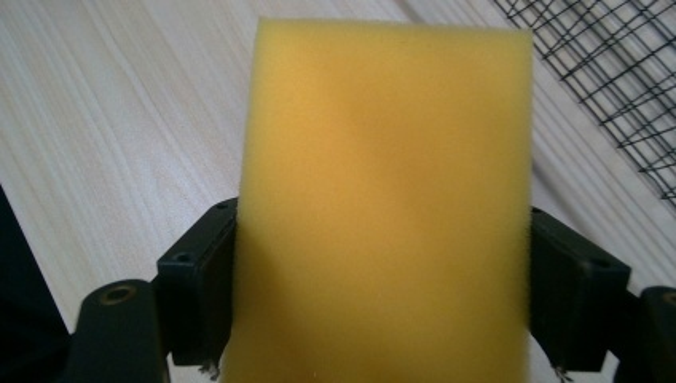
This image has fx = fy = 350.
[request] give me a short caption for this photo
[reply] yellow foam block between black gripper jaws
[request] Which is farther away in this picture, the yellow sponge located at [383, 208] or the spot at pixel [172, 224]? Answer in a sentence.
[reply] My answer is the spot at pixel [172, 224].
[request] What distance separates the yellow sponge located at [383, 208] from the spot at pixel [196, 213]? Tell me briefly.
[reply] Roughly 12.2 cm.
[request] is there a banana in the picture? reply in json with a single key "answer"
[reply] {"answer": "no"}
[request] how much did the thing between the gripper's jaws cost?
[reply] can't tell from the photo
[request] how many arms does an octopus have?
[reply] eight
[request] Tell me the distance from the camera to the spot at pixel [383, 59]. Answer in a sentence.
[reply] It's roughly 7.2 cm from the lens.
